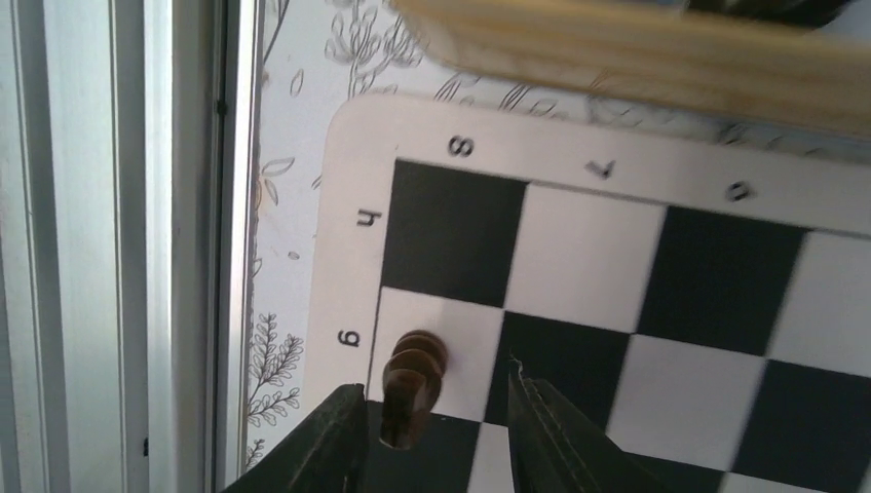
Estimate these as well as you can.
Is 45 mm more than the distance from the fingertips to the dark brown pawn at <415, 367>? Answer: yep
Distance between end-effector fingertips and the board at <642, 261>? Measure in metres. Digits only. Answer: 0.067
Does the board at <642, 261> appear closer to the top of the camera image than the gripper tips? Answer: yep
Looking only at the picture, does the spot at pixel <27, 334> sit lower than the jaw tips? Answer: nope
